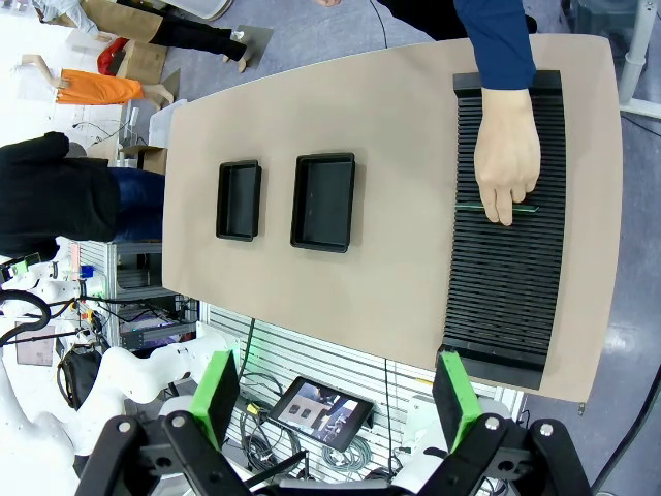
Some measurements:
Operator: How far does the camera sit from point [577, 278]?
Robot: 474 millimetres
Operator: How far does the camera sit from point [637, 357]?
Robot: 1014 millimetres
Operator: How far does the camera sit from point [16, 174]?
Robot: 971 millimetres
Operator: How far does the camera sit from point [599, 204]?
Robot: 449 millimetres
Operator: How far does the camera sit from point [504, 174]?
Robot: 419 millimetres
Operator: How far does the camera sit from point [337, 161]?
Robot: 718 millimetres
